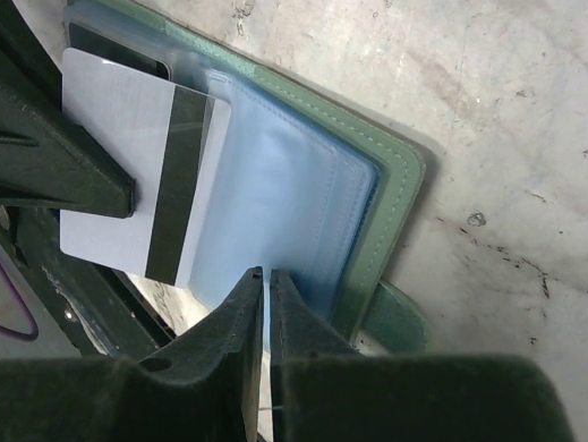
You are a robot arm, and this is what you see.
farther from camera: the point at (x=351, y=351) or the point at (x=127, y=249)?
the point at (x=127, y=249)
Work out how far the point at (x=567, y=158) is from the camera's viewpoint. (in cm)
8.9 centimetres
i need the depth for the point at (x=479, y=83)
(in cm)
9.4 centimetres
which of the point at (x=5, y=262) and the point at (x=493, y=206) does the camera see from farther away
the point at (x=5, y=262)
